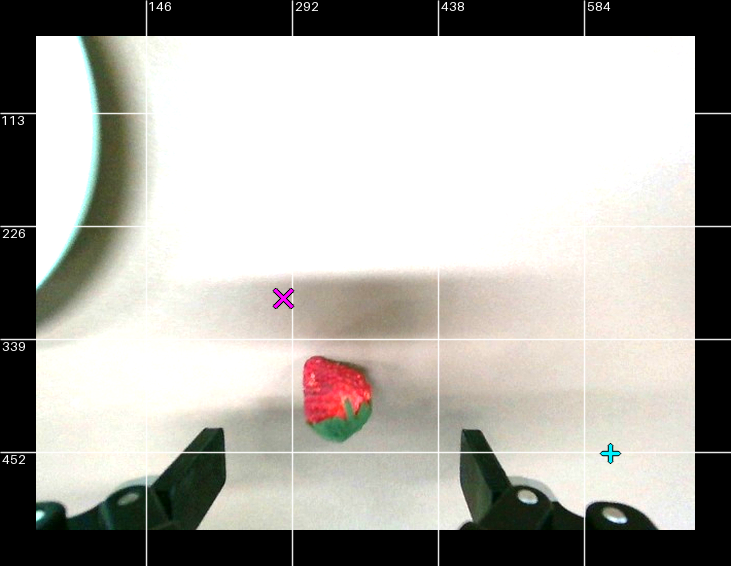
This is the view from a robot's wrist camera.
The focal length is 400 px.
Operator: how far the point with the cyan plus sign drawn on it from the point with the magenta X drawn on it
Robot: Approximately 18.2 cm.
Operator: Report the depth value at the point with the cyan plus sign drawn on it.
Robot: Approximately 20.3 cm.
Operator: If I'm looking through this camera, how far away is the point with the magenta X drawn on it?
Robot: Approximately 18.4 cm.
